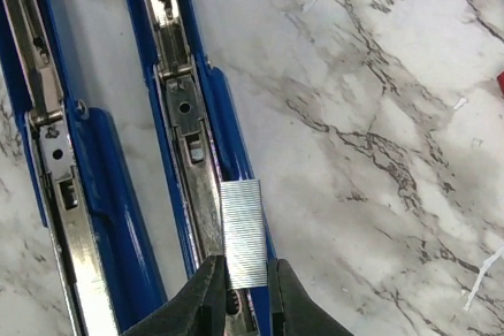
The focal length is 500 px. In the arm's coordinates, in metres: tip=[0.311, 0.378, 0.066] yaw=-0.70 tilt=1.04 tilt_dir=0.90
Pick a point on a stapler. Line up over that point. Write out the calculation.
Stapler: at (113, 204)
Where the gripper would land: (251, 268)
Error right in the picture ~ -0.057 m
Error up in the picture ~ 0.028 m
Picture right, in the arm's axes = (cos(yaw), sin(yaw)) = (cos(-0.70), sin(-0.70)) = (0.765, -0.644)
Picture up, in the arm's axes = (-sin(yaw), cos(yaw)) = (0.644, 0.765)
Move = error right * picture right + error up * picture up = -0.057 * (0.765, -0.644) + 0.028 * (0.644, 0.765) = (-0.026, 0.058) m
Target = tip + move = (0.311, 0.378) + (-0.026, 0.058) = (0.285, 0.436) m
Distance to move = sqrt((-0.026)**2 + 0.058**2) = 0.064 m
Already lined up (within 0.02 m)? 0.064 >= 0.02, so no
